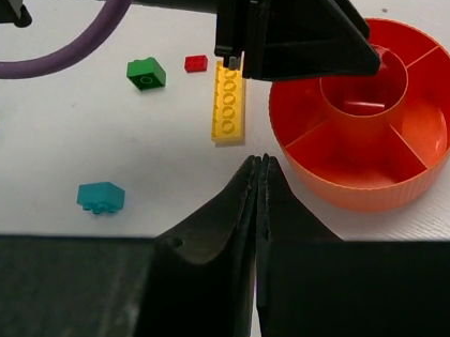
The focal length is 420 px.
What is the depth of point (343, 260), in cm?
3.3
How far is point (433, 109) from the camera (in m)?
0.377
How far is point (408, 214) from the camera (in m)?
0.367
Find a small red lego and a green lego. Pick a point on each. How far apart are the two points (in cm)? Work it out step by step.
Small red lego: pixel (195, 64), depth ≈ 47.4 cm
Green lego: pixel (145, 73), depth ≈ 45.4 cm
Gap in the image plane ≈ 5.2 cm
Depth gap = 47.4 - 45.4 = 2.0 cm
Total distance = √(gap in the image plane² + depth gap²) = √(5.2² + 2.0²) = 5.6 cm
